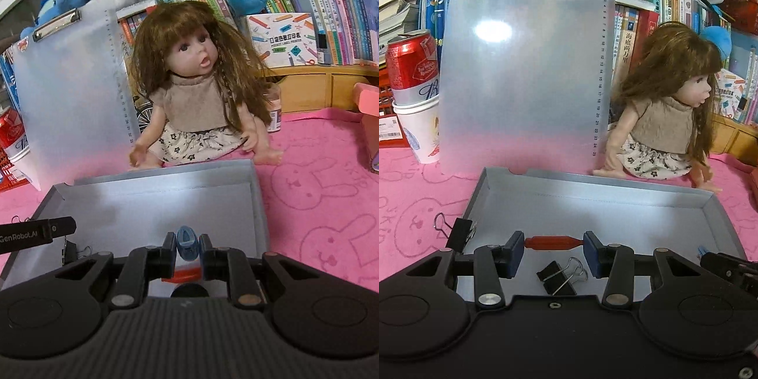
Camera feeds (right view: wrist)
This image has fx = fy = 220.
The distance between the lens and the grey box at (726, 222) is 8.9 inches.
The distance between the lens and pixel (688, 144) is 11.3 inches.
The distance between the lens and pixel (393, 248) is 6.5 inches.
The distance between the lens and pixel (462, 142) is 9.7 inches.
